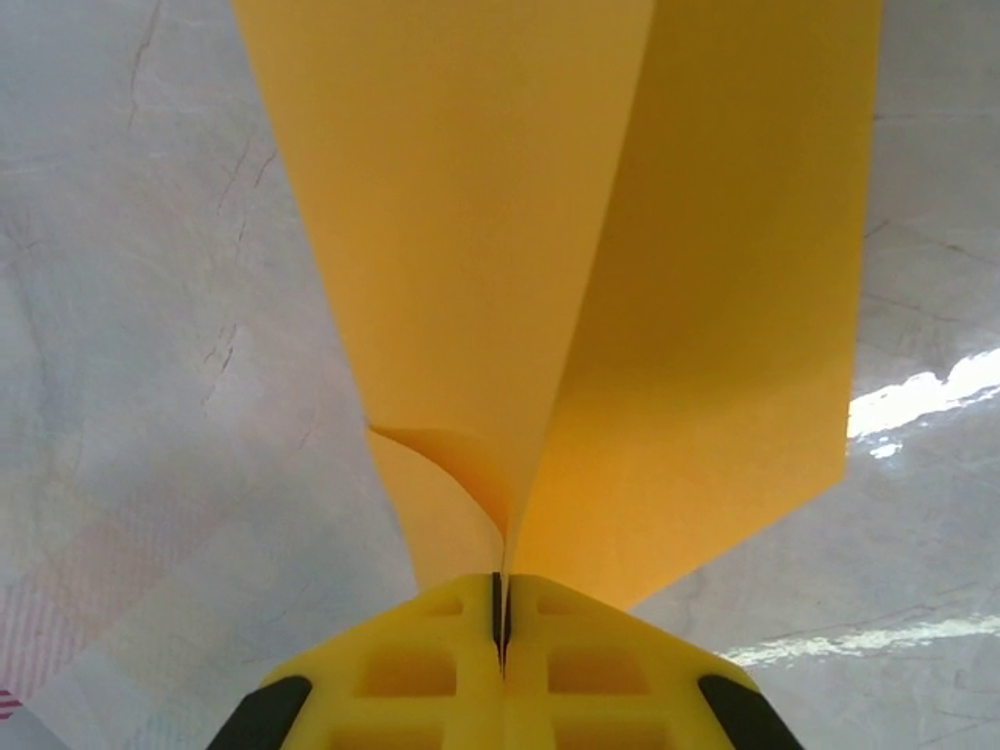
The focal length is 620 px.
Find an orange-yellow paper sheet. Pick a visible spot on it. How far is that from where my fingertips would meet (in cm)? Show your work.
Where the fingertips would meet: pixel (502, 608), depth ≈ 9.3 cm
Orange-yellow paper sheet: pixel (582, 210), depth ≈ 9.4 cm
Ahead = object depth - fingertip depth = 9.4 - 9.3 = 0.1 cm
Right of the fingertips ≈ 1.2 cm
Down from the fingertips ≈ -6.1 cm
Total distance = √(ahead² + right² + down²) = √(0.1² + 1.2² + (-6.1)²) = 6.2 cm
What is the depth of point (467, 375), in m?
0.121
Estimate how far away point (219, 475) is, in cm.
18.1
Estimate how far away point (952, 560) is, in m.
0.099
